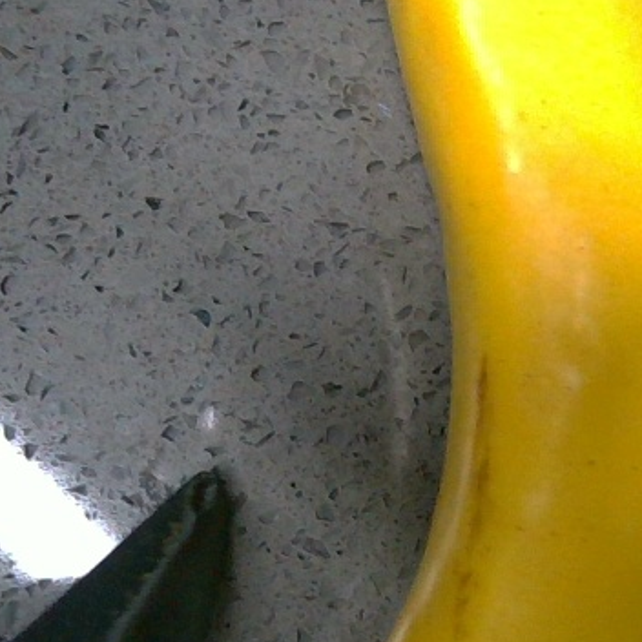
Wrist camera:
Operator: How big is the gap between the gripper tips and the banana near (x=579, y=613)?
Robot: Around 1.1 in.
